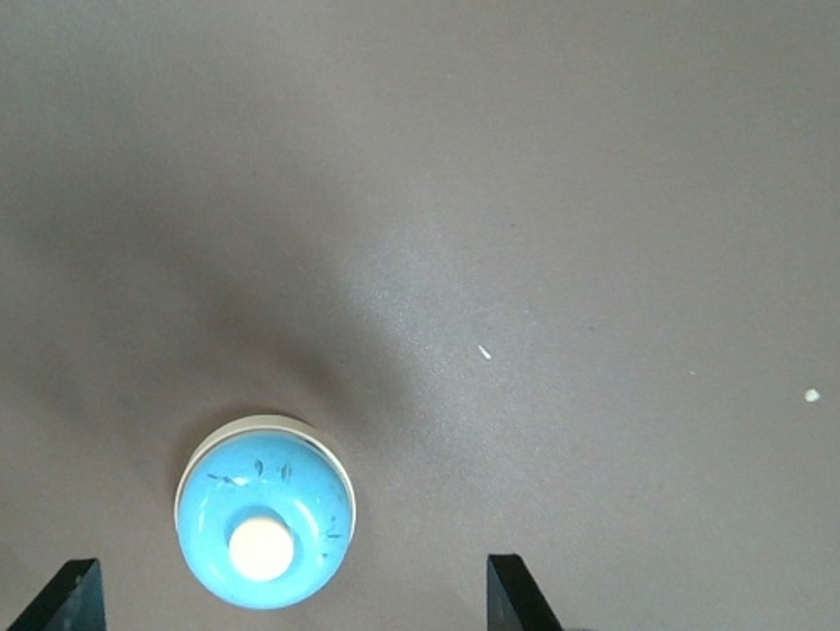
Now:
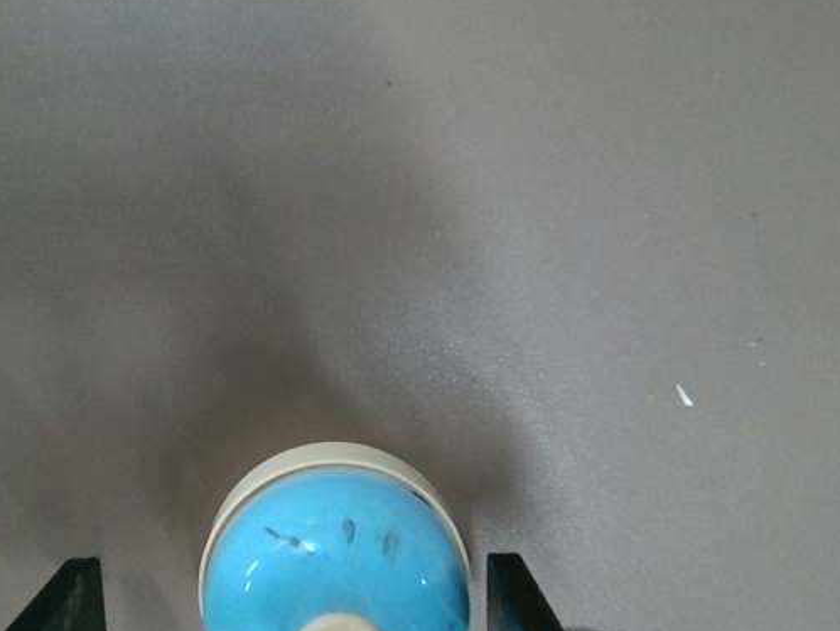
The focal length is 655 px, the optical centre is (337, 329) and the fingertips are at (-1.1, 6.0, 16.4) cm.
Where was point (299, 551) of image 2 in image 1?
[230, 485]
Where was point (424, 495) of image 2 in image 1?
[314, 441]
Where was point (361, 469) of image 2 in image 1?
[270, 430]
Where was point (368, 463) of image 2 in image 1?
[275, 426]
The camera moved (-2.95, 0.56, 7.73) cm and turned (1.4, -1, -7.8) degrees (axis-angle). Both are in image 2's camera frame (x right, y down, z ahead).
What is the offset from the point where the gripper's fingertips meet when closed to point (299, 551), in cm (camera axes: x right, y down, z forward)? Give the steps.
In image 1: (230, 485)
Lens distortion: small
Corrected for the turn = (230, 485) rotated by (-1.4, 1, 7.8) degrees = (220, 486)
Parallax in x = 220 - 299 = -79 px
Pixels from centre = 220 - 337 = -117 px
Depth = (focal length * move right - pixels from centre * move ahead) / parallax = (655 * (-2.95) - (-117) * 7.73) / (-79) = (-1932.25 - (-904.41)) / (-79) = -1027.84 / (-79) = 13.0 cm
Right of the camera = (x - centre x) * depth / focal length = (299 - 337) * 13.0 / 655 = -0.8 cm
Down from the camera = (y - centre y) * depth / focal length = (551 - 329) * 13.0 / 655 = 4.4 cm
Offset = (right, down, depth) - fingertips = (-0.8, 4.4, 13.0) - (-1.1, 6.0, 16.4) = (0.3, -1.6, -3.4) cm
Is that point where the fingertips would close? no
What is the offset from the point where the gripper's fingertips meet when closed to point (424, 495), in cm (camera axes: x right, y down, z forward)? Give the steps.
In image 1: (314, 441)
Lens distortion: small
Corrected for the turn = (314, 441) rotated by (-1.4, 1, 7.8) degrees = (309, 454)
Parallax in x = 309 - 424 = -115 px
Pixels from centre = 309 - 337 = -28 px
Depth = (focal length * move right - pixels from centre * move ahead) / parallax = (655 * (-2.95) - (-28) * 7.73) / (-115) = (-1932.25 - (-216.44)) / (-115) = -1715.81 / (-115) = 14.9 cm
Right of the camera = (x - centre x) * depth / focal length = (424 - 337) * 14.9 / 655 = 2.0 cm
Down from the camera = (y - centre y) * depth / focal length = (495 - 329) * 14.9 / 655 = 3.8 cm
Offset = (right, down, depth) - fingertips = (2.0, 3.8, 14.9) - (-1.1, 6.0, 16.4) = (3.1, -2.2, -1.5) cm
Is that point where the fingertips would close? no
